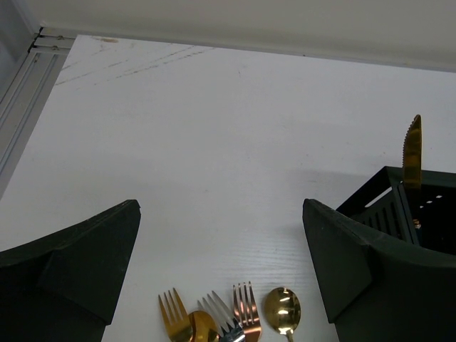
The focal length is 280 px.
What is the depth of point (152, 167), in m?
0.375
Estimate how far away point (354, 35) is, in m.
0.529
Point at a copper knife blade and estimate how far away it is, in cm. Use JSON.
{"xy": [412, 142], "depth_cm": 22.4}
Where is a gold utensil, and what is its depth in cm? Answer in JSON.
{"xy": [178, 325], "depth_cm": 27.5}
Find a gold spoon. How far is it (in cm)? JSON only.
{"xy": [282, 306], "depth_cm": 28.7}
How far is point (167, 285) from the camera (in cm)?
30.4
